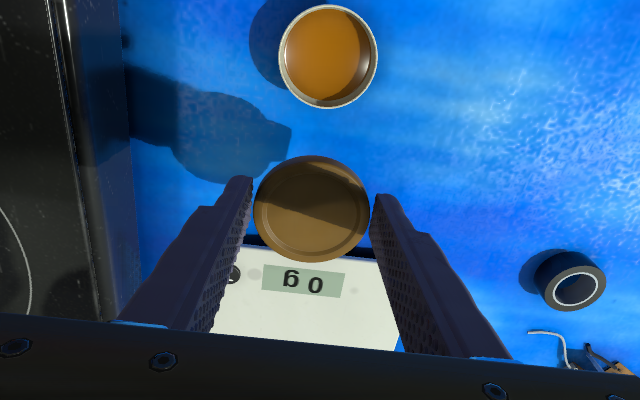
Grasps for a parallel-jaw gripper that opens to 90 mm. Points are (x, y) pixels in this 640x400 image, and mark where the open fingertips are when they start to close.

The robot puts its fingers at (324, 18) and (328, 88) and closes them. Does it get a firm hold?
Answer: No

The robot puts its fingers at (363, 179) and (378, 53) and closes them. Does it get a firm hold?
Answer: No

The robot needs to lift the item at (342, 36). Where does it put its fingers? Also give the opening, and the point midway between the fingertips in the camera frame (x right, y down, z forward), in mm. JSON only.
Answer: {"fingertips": [[262, 64], [393, 44]], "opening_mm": 77, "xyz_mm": [4, -85, 233]}

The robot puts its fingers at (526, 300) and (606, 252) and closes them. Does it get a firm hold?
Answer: Yes

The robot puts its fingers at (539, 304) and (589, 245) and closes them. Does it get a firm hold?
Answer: Yes

